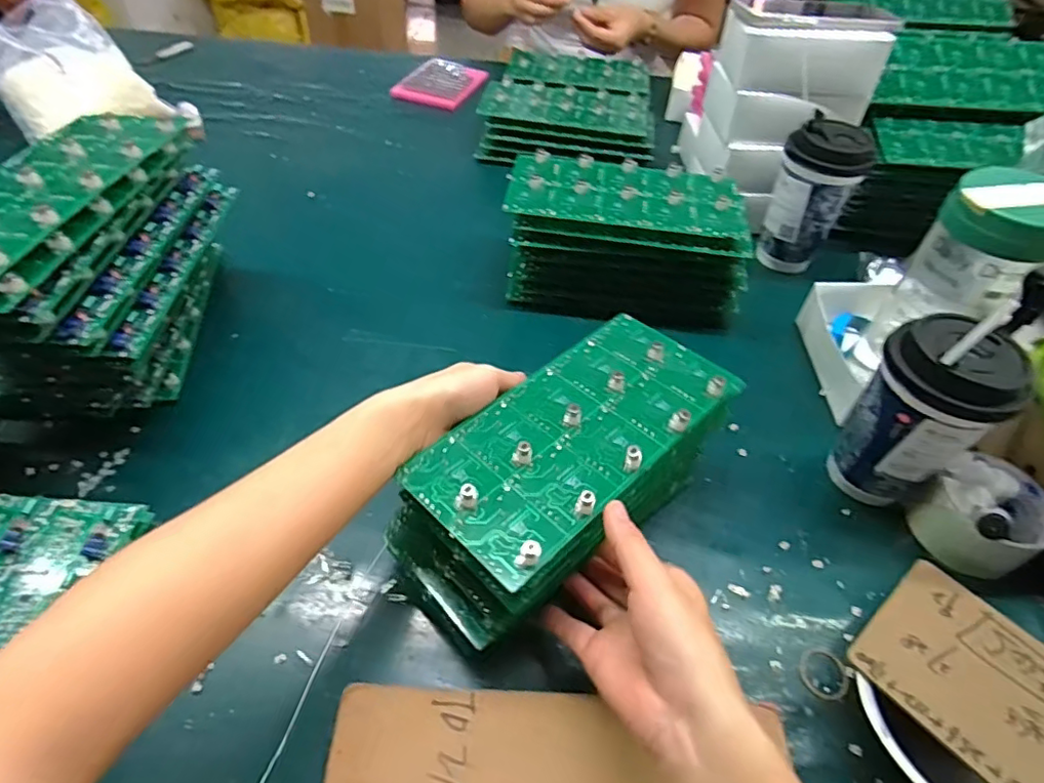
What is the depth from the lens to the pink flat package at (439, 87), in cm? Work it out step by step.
Edges: (389, 94), (488, 74)
Real span across the view ≈ 16.6 cm
Span in the image = sqrt((488 - 389)^2 + (94 - 74)^2) = 101 px
Focal length ≈ 590 px
Distance from the camera = focal length * real span / span in the image = 590 * 16.6 / 101 = 97.0 cm
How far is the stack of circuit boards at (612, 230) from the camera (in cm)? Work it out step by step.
Edges: (501, 207), (751, 241)
Real span across the view ≈ 26.1 cm
Span in the image = sqrt((751 - 501)^2 + (241 - 207)^2) = 252 px
Distance from the camera = focal length * real span / span in the image = 590 * 26.1 / 252 = 61.1 cm
